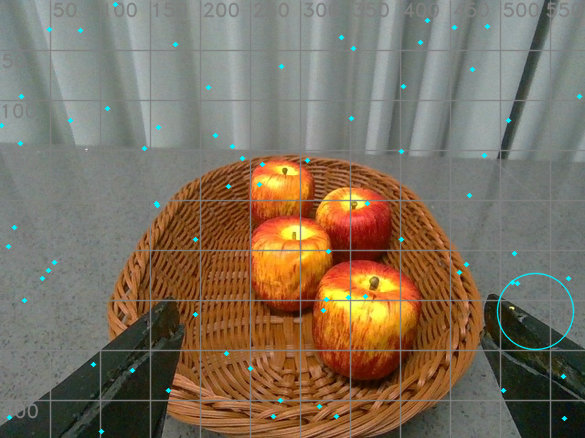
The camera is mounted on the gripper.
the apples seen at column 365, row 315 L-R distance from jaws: 31mm to the right
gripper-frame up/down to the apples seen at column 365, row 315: 79mm down
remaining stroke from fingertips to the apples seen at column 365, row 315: 71mm
